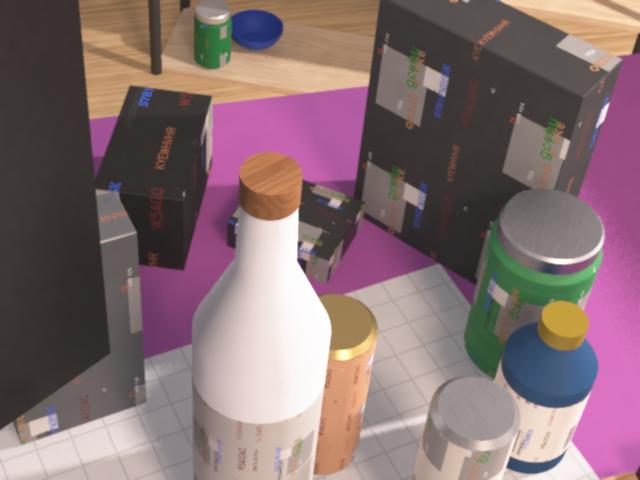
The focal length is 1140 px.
Query: Next: the spot at pixel (x=195, y=189) or the bottle located at (x=548, y=384), which is closer to the camera?
Result: The bottle located at (x=548, y=384)
Query: Can you tell how far the box located at (x=160, y=169) is from the camera?
Result: ~86.4 cm
Query: Tell me the distance between the spot at pixel (x=614, y=235) and the box located at (x=160, y=169).
Result: ~38.6 cm
Query: Between the jar located at (x=531, y=268) and the spot at pixel (x=555, y=134), how far is it?
Result: ~9.4 cm
Query: Which one is deeper in the image, the spot at pixel (x=614, y=235) or the jar located at (x=531, y=268)?
Result: The spot at pixel (x=614, y=235)
Query: Estimate depth: the spot at pixel (x=532, y=354).
Result: ~73.0 cm
Query: camera to the spot at pixel (x=489, y=274) distance pls
Result: ~79.0 cm
Query: Depth reading at the spot at pixel (x=237, y=248)?
Result: ~57.2 cm
